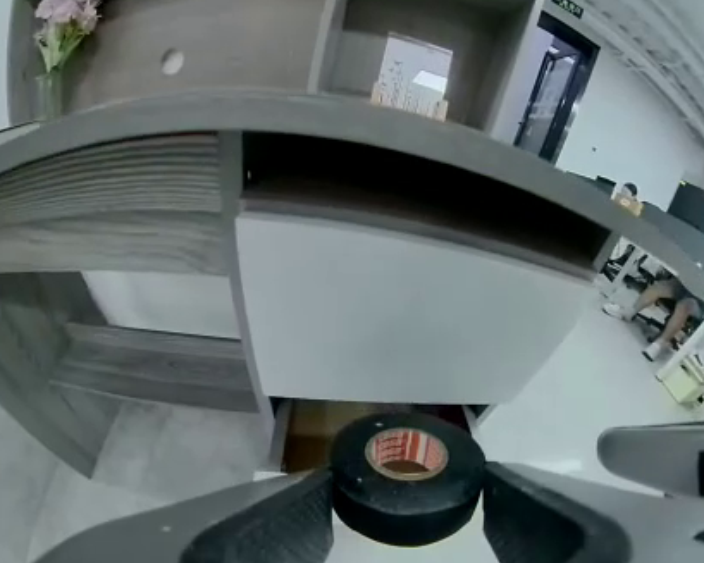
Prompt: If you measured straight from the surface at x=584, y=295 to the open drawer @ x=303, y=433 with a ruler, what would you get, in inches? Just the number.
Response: 10.8

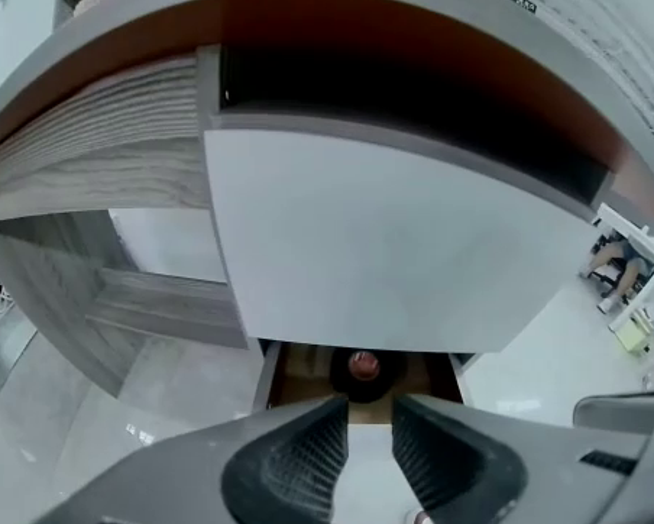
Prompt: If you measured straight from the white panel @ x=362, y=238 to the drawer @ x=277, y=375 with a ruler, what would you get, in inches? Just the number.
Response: 6.2

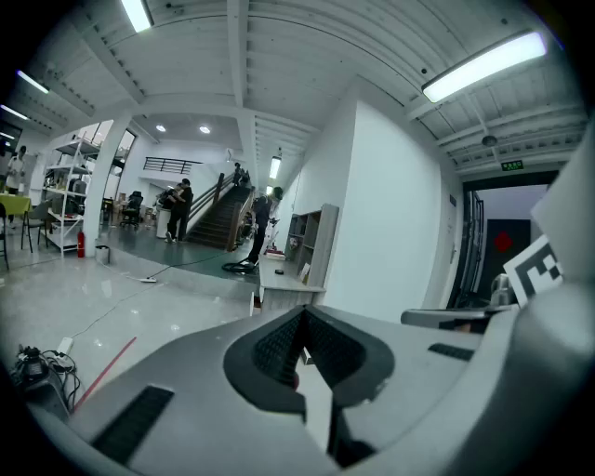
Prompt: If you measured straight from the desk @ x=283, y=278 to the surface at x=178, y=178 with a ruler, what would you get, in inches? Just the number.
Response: 193.4

